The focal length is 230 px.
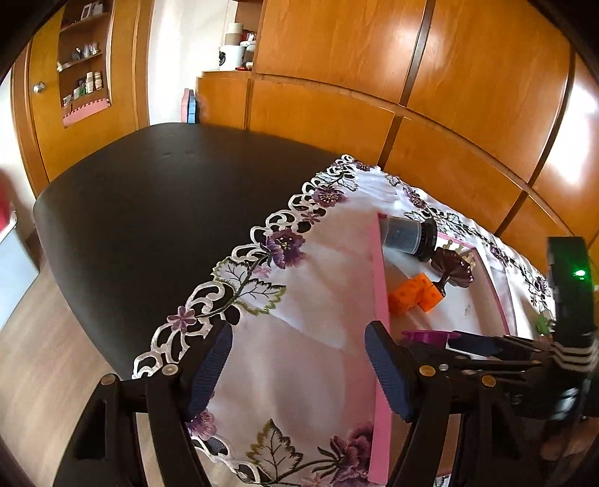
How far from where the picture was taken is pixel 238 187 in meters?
0.339

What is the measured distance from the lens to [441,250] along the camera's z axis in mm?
232

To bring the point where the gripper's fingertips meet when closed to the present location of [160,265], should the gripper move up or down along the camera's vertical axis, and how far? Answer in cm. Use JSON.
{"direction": "up", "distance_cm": 3.1}

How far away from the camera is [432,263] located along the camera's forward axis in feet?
0.838

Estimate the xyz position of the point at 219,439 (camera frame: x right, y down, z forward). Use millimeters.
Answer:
(-58, 132, 127)

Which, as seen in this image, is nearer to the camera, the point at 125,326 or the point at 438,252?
the point at 125,326

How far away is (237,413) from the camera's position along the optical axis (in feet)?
0.460

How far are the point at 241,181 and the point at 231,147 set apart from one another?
0.541ft

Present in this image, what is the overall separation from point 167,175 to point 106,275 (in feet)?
0.754

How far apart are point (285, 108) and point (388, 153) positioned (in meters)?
0.282

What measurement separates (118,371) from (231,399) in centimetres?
10.7

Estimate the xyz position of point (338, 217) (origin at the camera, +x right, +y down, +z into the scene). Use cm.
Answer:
(5.8, -6.2, 31.5)

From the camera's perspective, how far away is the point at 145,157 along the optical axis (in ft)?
1.289

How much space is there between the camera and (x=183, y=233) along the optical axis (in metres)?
0.257

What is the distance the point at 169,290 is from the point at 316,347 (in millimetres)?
151

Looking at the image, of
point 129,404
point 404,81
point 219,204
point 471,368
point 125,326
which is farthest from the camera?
point 404,81

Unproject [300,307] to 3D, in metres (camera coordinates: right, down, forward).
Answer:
(0.002, 0.042, 0.212)

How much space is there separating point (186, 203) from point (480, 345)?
1.309ft

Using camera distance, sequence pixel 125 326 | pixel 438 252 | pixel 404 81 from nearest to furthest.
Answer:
pixel 125 326, pixel 438 252, pixel 404 81

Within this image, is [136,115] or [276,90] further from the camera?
[136,115]

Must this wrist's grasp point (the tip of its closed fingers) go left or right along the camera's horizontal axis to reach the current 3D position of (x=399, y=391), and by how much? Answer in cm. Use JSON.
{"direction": "right", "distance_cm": 3.8}

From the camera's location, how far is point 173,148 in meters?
0.433

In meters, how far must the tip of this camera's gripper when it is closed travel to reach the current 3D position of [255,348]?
0.070

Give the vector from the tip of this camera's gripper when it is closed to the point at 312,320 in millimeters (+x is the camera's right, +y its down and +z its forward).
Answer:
(14, 18, 74)

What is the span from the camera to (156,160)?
1.268ft

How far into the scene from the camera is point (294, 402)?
15.2cm

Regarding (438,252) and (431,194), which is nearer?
(438,252)
